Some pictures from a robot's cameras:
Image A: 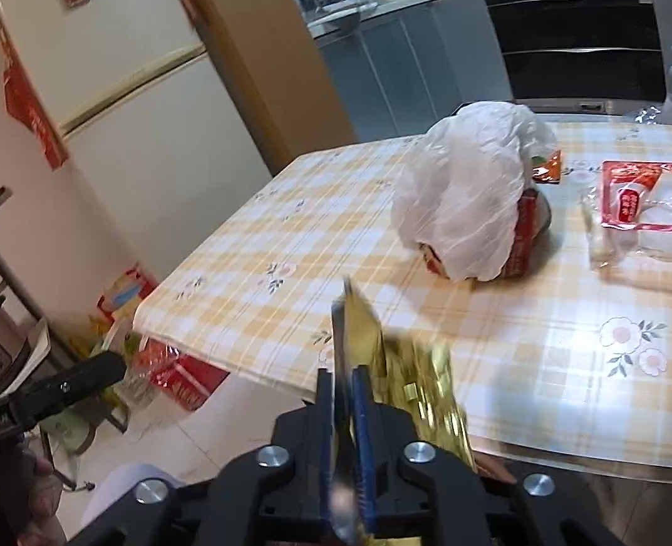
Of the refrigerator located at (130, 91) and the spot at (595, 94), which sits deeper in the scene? the spot at (595, 94)
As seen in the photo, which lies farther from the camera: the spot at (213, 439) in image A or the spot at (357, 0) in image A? the spot at (357, 0) in image A
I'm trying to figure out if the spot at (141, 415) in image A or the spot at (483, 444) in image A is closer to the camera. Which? the spot at (483, 444) in image A
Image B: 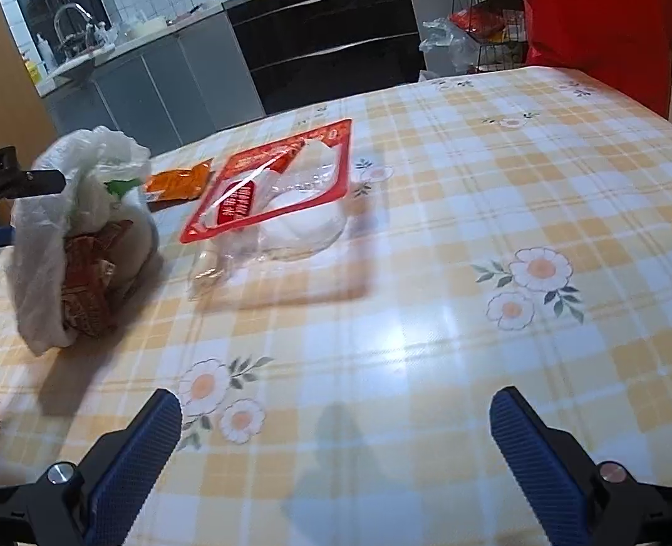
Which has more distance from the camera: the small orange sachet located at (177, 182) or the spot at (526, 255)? the small orange sachet located at (177, 182)
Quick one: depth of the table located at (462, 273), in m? ~0.223 m
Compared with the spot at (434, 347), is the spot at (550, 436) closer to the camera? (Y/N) Y
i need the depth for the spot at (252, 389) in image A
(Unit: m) ~1.085 m
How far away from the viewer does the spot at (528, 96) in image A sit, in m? ~1.810 m
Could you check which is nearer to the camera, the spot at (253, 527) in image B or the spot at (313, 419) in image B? the spot at (253, 527) in image B
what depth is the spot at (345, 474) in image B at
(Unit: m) ~0.154 m
